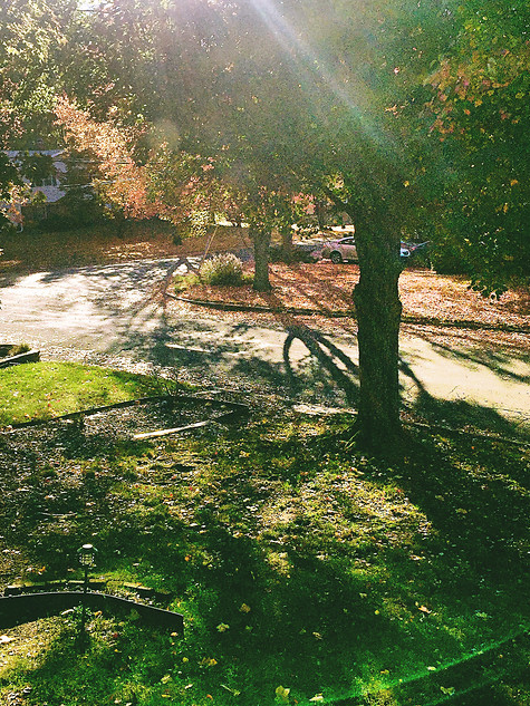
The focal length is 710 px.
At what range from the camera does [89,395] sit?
11.9 m

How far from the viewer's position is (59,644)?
16.8 ft

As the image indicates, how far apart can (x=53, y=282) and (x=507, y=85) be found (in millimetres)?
26179

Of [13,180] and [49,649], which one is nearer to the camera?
[49,649]

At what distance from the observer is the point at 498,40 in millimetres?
5927

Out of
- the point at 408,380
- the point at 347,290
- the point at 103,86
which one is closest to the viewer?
the point at 103,86

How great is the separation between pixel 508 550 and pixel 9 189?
6734 mm

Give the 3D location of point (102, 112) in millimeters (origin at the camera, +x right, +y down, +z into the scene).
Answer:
(-2387, -3532, 10235)

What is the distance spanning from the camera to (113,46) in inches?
344

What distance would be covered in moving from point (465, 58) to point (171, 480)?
547 centimetres

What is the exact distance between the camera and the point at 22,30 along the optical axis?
10.5m

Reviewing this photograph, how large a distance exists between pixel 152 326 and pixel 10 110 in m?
12.2

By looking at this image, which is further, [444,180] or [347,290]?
[347,290]

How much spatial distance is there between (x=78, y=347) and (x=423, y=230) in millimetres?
9553

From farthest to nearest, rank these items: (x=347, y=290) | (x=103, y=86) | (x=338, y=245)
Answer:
(x=338, y=245), (x=347, y=290), (x=103, y=86)

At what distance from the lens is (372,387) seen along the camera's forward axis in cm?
998

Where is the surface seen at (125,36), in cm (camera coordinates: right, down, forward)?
(-174, -395, 867)

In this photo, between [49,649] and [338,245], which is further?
[338,245]

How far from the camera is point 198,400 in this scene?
469 inches

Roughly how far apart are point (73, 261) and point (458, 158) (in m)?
33.2

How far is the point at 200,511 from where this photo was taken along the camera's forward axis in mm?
7500

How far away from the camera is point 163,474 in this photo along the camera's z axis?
8.56 metres

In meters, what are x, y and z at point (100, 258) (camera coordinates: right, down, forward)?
(-9.33, -5.40, 39.97)
